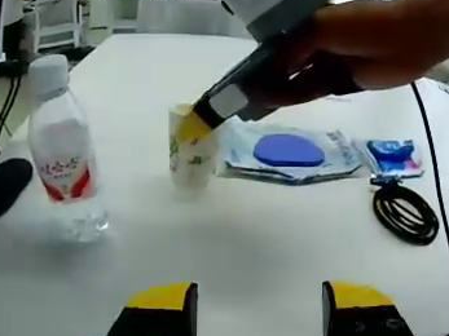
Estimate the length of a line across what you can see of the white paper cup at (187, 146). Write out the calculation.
Real size ~ 5.0 cm
Edge pixels: (170, 146), (218, 146)
Apparent size = 218 - 170 = 48 px
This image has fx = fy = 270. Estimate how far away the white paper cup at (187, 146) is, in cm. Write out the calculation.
Depth = focal length * real size / apparent size = 270 * 5.0 / 48 = 28.1 cm
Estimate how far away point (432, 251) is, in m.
0.297
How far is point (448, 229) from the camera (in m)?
0.329
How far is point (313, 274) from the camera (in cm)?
25.2
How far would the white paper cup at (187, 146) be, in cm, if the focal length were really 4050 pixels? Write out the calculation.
Depth = focal length * real size / apparent size = 4050 * 5.0 / 48 = 421.9 cm
